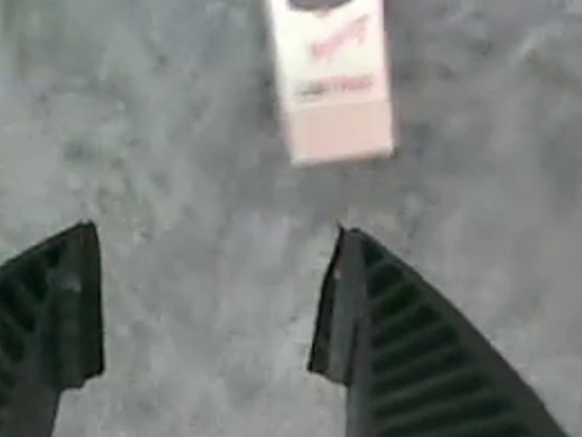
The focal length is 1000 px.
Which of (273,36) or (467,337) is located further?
(273,36)

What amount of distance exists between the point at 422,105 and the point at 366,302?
0.059 m

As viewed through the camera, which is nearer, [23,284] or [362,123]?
[23,284]

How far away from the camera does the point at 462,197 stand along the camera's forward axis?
176mm

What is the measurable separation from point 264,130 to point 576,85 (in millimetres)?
54

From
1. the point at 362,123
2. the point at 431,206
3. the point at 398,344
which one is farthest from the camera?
the point at 431,206

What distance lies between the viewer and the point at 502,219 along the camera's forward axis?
0.179 meters

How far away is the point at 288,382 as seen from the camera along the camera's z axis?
18.0 cm

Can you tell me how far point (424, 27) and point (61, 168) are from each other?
65mm

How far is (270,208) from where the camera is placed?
0.171 metres

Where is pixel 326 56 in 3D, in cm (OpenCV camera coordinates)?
(0.5, -2.4, 15.1)

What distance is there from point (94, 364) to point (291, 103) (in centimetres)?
5.0

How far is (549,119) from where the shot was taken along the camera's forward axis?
175 mm

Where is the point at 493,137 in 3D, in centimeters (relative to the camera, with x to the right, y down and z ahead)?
(3.4, -1.4, 17.5)

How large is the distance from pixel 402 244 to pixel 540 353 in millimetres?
32

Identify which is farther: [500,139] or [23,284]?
[500,139]

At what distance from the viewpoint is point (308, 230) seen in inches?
6.82

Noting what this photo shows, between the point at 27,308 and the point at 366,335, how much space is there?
0.039m

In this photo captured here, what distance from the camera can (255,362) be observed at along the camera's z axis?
0.178m

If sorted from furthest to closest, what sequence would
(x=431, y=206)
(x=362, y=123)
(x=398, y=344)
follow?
(x=431, y=206) → (x=362, y=123) → (x=398, y=344)

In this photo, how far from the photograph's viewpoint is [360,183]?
0.566 ft

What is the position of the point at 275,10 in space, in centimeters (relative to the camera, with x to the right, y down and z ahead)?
(-0.2, -3.1, 14.8)

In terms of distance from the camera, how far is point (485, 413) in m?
0.103
